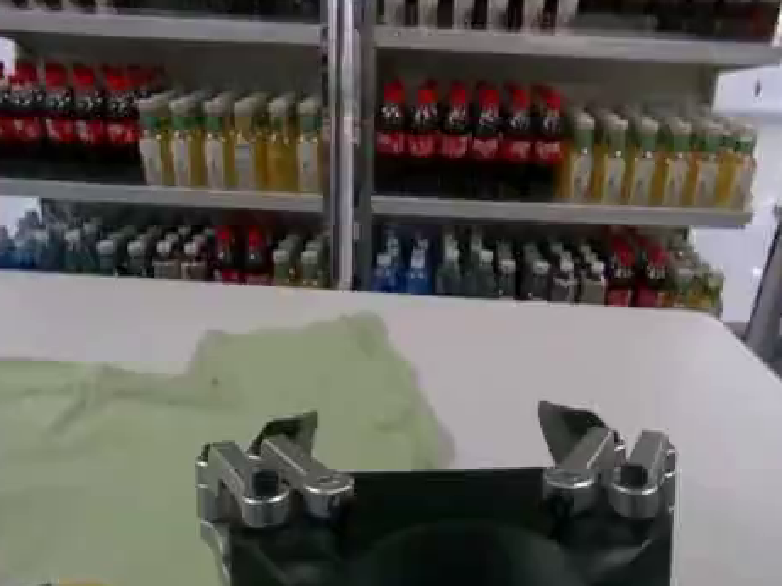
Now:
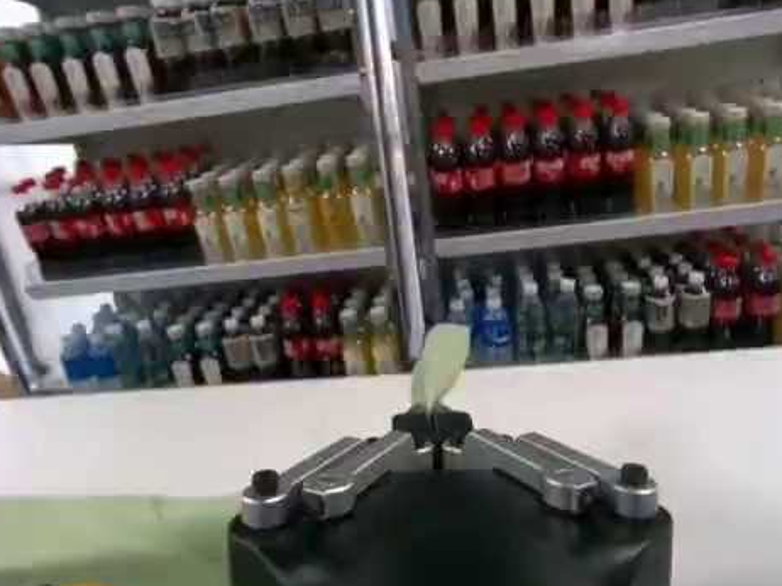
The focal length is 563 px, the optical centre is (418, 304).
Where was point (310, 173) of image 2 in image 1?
[261, 113]
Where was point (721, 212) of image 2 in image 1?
[626, 212]
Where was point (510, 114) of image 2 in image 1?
[457, 91]
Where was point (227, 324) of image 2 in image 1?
[160, 247]
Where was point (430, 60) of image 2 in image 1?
[390, 26]
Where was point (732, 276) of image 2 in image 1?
[627, 270]
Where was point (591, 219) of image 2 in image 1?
[515, 199]
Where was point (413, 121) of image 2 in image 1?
[366, 81]
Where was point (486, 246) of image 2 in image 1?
[418, 209]
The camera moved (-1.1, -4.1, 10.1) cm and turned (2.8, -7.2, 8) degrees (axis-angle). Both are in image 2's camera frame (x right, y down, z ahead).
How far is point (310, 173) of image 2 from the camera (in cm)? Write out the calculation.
Same point in image 1: (261, 113)
Lens distortion: small
Corrected for the turn = (261, 113) rotated by (-2.8, 7.2, -8) degrees = (315, 166)
Shift in y = 166 - 173 = -7 px, too small to triangulate
Depth by eye ≈ 125.4 cm
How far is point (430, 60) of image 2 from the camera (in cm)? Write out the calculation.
Same point in image 1: (390, 26)
Lens distortion: small
Corrected for the turn = (390, 26) rotated by (-2.8, 7.2, -8) degrees = (425, 62)
Shift in x = 425 - 430 = -5 px, too small to triangulate
Depth by eye ≈ 111.1 cm
